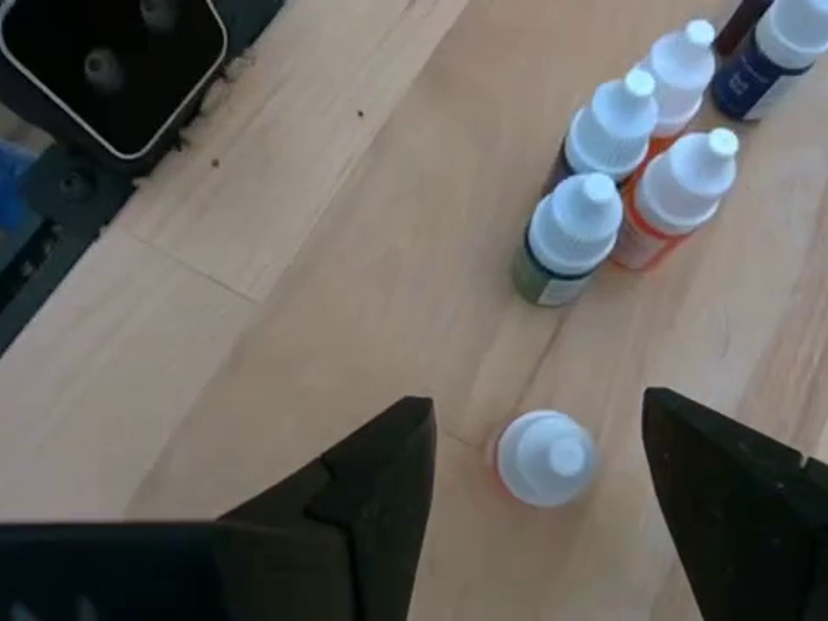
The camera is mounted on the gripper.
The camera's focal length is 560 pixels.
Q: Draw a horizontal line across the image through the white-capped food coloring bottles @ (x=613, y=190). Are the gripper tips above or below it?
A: below
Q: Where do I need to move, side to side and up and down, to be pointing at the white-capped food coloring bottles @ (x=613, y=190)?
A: 0.5 inches to the right, 1.6 inches up
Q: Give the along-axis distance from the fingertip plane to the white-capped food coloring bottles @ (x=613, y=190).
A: 0.3 inches
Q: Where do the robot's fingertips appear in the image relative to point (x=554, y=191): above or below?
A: below
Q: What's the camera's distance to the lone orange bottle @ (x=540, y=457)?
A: 3.7 inches
